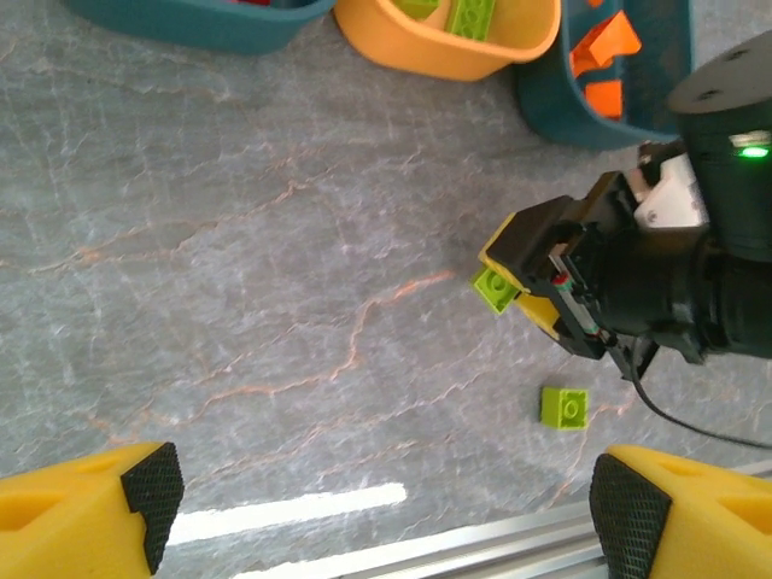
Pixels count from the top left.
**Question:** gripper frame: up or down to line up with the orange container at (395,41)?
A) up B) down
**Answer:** A

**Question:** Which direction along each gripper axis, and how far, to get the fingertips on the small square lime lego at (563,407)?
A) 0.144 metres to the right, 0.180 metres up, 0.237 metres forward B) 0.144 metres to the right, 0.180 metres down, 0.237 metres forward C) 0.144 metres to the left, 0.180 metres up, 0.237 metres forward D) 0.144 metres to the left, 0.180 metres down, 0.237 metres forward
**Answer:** B

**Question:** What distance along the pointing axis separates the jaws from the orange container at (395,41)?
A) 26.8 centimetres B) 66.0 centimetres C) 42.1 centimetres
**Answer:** A

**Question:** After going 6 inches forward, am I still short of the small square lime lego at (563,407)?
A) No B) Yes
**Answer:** B

